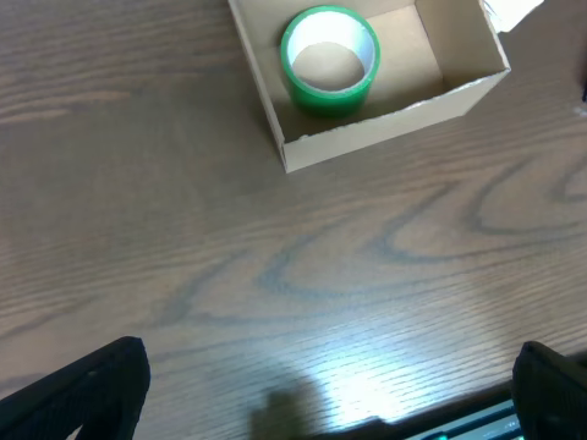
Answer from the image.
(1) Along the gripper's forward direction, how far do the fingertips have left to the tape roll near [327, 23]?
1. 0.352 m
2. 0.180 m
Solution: 1
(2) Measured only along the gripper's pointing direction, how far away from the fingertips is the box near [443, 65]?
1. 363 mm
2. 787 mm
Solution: 1
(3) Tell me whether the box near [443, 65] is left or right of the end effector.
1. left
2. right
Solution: 2
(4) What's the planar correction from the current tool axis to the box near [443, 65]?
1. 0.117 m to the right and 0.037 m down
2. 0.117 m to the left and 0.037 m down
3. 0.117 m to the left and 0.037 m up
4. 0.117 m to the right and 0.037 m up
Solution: 4
